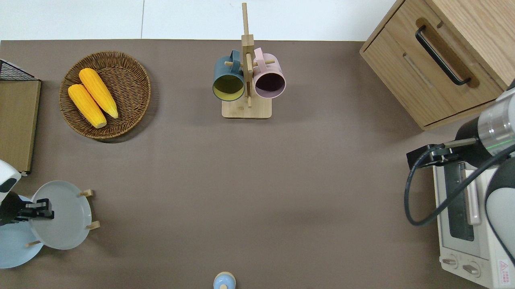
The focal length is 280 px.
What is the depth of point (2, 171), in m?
0.538
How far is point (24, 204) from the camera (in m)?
0.603
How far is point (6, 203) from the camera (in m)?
0.559
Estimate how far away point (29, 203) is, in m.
0.615
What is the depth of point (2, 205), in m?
0.550
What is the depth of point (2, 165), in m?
0.545
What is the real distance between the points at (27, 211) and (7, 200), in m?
0.056
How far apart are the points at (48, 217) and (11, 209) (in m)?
0.130
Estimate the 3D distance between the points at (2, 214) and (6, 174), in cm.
8.7
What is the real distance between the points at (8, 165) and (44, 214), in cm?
15.8
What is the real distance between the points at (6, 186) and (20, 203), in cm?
7.2
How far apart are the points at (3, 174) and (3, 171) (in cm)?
0.5
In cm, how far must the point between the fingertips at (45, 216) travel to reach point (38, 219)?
1.6
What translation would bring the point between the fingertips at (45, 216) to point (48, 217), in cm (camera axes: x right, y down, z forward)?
2.2, -0.2, -1.9
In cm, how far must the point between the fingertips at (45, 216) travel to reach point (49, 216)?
3.0
